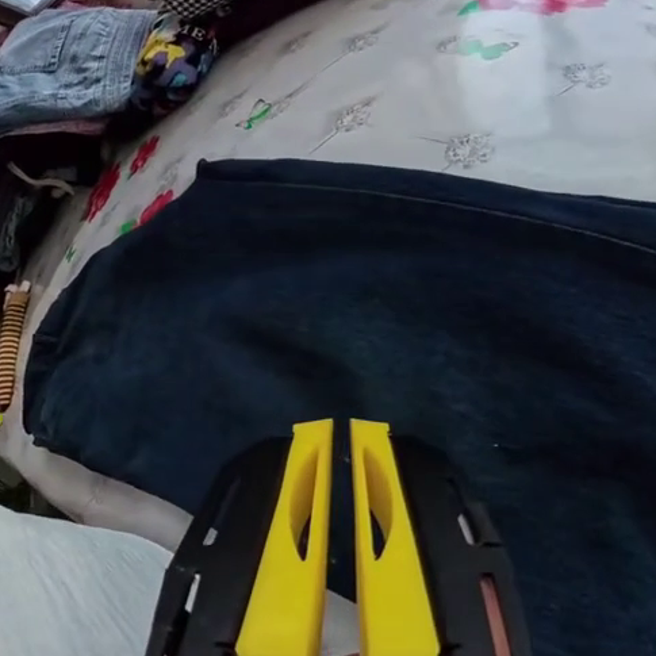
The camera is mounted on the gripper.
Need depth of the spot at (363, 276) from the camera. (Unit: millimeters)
around 266 millimeters

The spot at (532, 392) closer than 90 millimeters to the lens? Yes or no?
no

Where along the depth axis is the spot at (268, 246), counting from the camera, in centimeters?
around 31.9 centimeters

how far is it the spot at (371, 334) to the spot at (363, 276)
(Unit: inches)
around 1.7 inches

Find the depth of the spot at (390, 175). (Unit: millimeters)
around 273 millimeters

